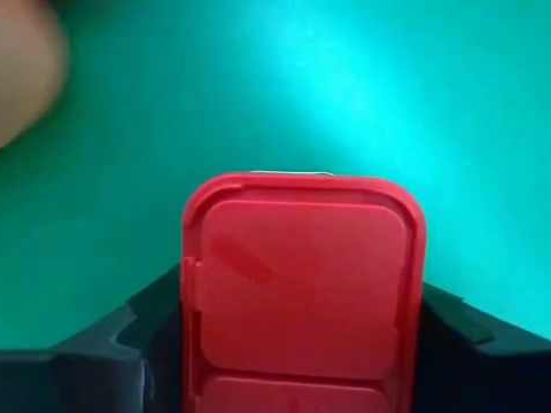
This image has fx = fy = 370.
- Say how far the surface at [114, 302] is from the flat hinged lid at [302, 286]. No need to be exact. Reply in plain English.
- Best guess: 0.14 m.
- What's the z-distance of the surface at [173, 334] from the camera? No need to be exact. Reply in plain English.
- Roughly 0.07 m from the viewpoint.
- distance the surface at [147, 149] and the surface at [433, 104]
No need to be exact. Reply in plain English.
- The distance is about 0.13 m.
- how far away is the flat hinged lid at [302, 286] from the camera in this shot
No need to be exact. Reply in plain English.
- 0.07 m, roughly.
- What's the z-distance of the surface at [246, 326] from the camera? No need to be exact. Reply in plain English.
- Its depth is about 0.07 m.
- I want to know how far the surface at [433, 104] is from the camera. No need to be exact. Reply in plain English.
- Looks like 0.16 m.
- The surface at [330, 321] further away than the surface at [418, 171]? Return a boolean.
- false
- what is distance of the surface at [147, 149] to the camera
No need to be exact. Reply in plain English.
- The surface at [147, 149] sits about 0.17 m away.
